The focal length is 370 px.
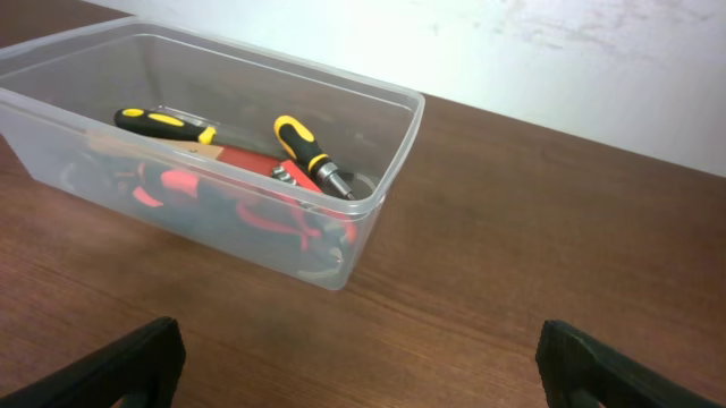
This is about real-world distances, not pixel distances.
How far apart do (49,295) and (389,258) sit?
24.4cm

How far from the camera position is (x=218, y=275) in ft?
0.906

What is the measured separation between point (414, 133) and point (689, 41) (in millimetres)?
442

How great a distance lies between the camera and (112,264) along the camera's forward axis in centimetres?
26.9

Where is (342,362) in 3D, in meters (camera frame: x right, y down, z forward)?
(-0.011, 0.105, 0.240)

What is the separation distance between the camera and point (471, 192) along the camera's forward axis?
40.8cm

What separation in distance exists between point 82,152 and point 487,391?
0.327m

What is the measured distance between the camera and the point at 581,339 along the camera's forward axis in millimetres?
79

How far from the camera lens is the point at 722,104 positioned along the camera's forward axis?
0.494m

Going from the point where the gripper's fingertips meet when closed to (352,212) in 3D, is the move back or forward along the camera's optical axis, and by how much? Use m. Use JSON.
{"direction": "forward", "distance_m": 0.119}

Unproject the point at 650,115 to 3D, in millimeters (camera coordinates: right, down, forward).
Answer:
(419, -126, 525)

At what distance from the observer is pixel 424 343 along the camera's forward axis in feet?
0.851

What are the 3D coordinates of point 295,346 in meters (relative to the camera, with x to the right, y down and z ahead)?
(-0.043, 0.095, 0.244)

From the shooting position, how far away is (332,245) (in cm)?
24.1

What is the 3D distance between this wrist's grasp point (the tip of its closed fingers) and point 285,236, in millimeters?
164

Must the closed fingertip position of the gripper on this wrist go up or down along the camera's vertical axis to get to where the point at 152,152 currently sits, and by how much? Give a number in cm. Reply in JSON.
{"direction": "up", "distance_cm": 6.6}

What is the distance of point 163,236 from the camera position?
0.297m

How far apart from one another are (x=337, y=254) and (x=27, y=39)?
60.6 centimetres

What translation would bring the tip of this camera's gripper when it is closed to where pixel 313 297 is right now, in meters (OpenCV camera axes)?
(-0.034, 0.036, 0.179)

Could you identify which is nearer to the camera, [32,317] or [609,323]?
[32,317]

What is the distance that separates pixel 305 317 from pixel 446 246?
14.6 centimetres

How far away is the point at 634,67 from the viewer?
49.7 cm

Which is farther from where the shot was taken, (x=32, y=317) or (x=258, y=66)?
(x=258, y=66)

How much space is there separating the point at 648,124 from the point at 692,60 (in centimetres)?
9.1

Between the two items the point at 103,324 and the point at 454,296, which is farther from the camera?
the point at 454,296

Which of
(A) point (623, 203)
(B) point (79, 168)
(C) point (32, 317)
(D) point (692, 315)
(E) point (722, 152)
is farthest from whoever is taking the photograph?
(E) point (722, 152)

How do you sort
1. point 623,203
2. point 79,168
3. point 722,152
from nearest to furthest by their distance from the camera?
point 79,168, point 623,203, point 722,152
